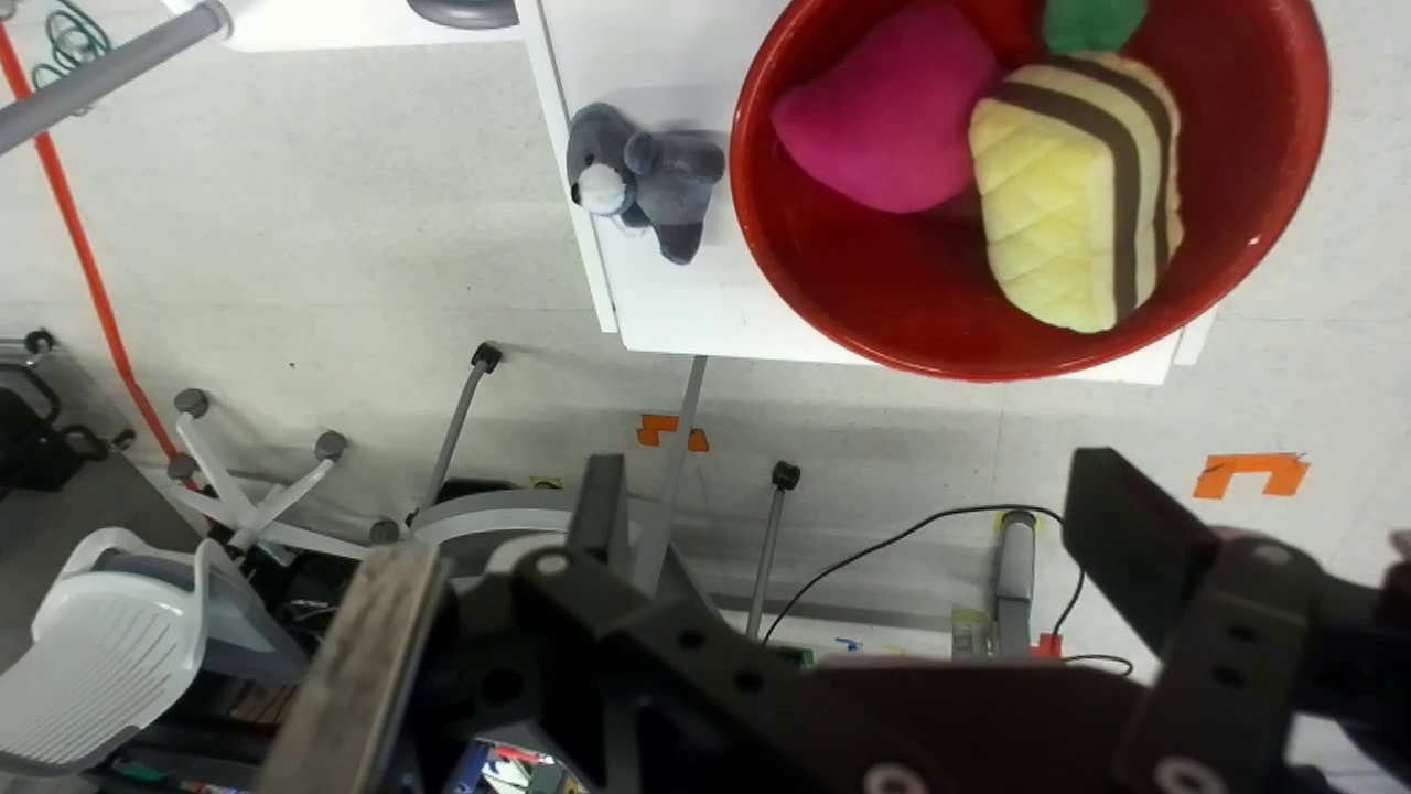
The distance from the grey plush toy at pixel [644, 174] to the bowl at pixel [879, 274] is 0.092 m.
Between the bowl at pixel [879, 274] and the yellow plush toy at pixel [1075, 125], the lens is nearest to the yellow plush toy.
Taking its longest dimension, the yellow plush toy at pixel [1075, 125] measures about 0.082 m.
